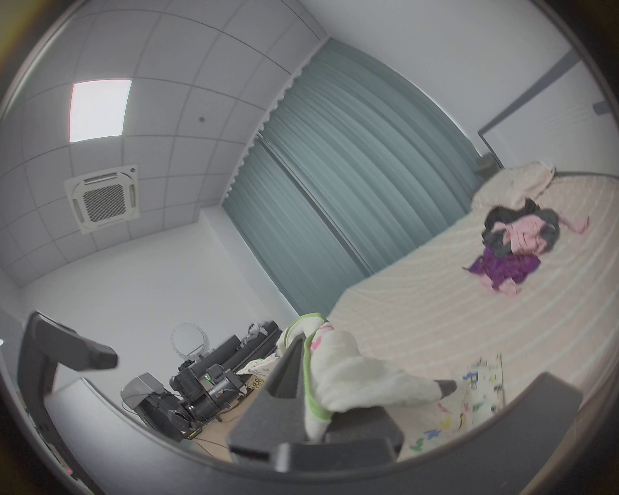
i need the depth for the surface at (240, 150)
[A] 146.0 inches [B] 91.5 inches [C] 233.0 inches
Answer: [B]
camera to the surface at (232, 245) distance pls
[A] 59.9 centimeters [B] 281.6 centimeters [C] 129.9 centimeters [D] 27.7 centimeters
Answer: [B]
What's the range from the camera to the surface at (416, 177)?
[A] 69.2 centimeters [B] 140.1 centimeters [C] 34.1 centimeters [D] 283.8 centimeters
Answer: [B]
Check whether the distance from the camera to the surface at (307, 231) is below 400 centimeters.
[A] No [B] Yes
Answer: [B]
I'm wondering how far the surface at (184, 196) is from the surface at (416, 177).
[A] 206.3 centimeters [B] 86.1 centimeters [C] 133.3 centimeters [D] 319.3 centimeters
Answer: [D]
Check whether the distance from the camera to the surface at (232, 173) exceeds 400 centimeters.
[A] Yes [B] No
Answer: [B]
